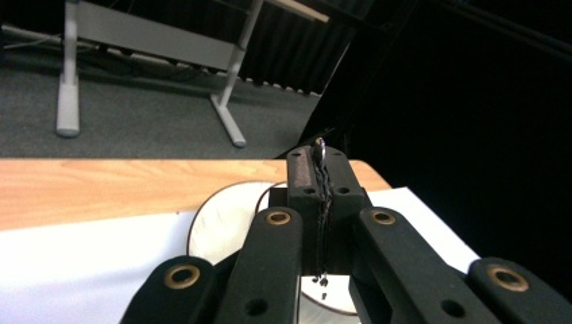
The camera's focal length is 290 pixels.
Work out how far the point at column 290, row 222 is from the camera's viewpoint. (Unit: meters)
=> 0.072
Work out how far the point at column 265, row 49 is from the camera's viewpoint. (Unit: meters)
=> 2.252
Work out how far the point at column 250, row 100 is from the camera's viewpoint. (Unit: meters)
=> 2.170
